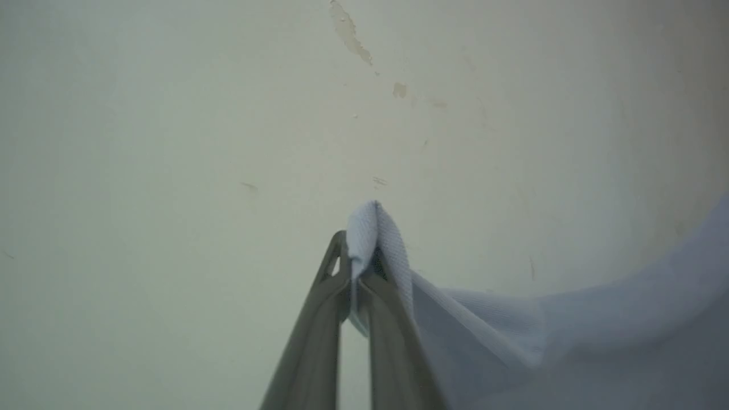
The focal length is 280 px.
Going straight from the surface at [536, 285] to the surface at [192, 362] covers 33 cm.
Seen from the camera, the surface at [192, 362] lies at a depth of 24 cm.
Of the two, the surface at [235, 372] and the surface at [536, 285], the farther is the surface at [536, 285].
